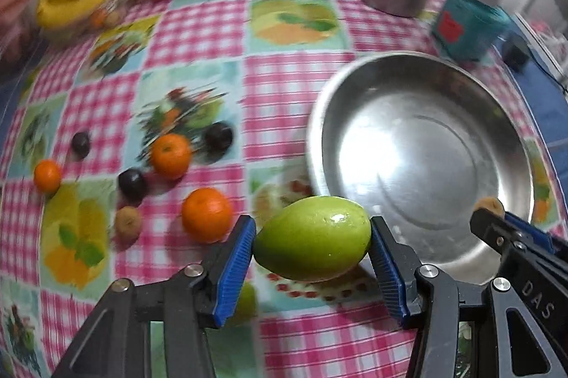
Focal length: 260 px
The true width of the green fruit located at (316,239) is 4.9 cm.
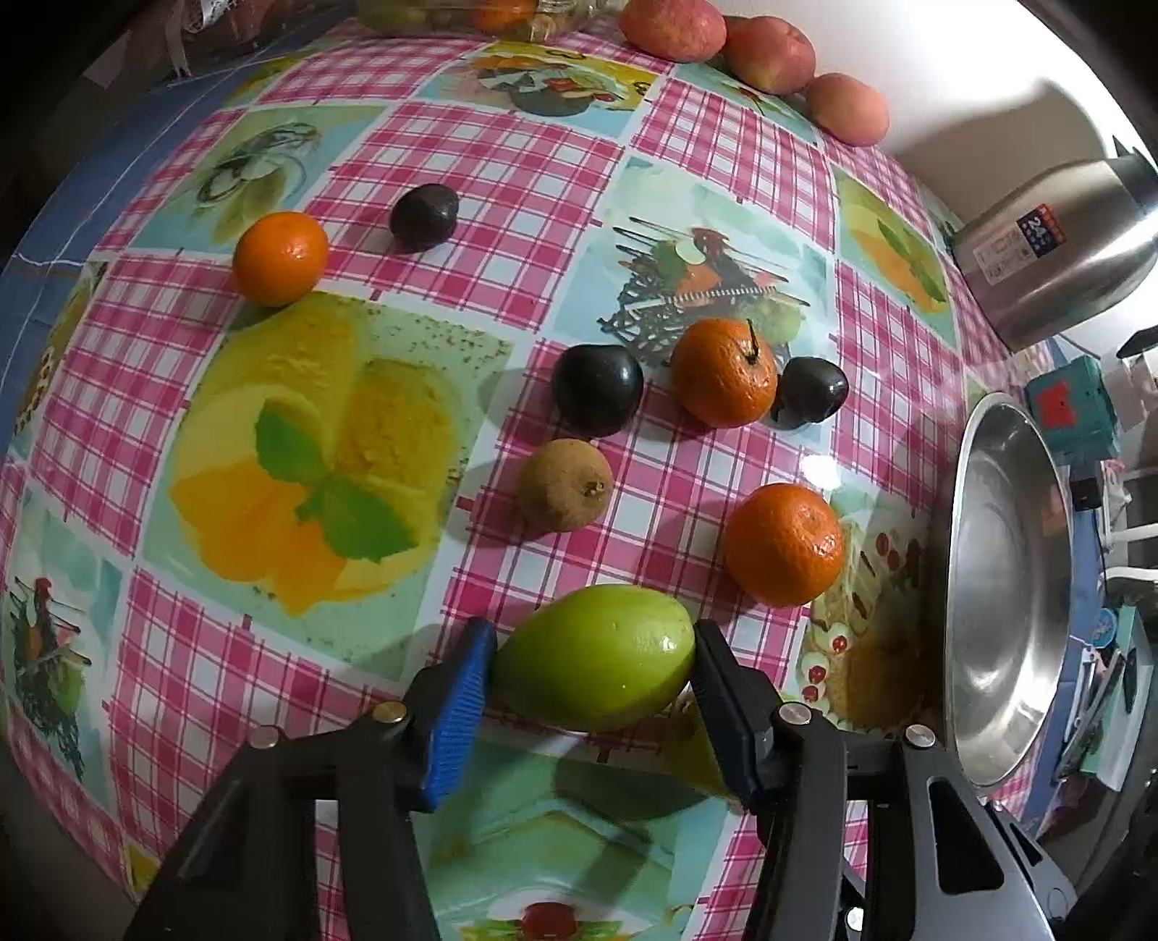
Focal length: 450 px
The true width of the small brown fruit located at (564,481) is 2.5 cm.
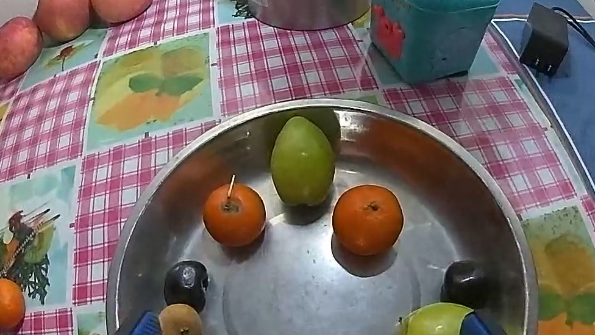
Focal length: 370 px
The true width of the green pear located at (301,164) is 3.7 cm.
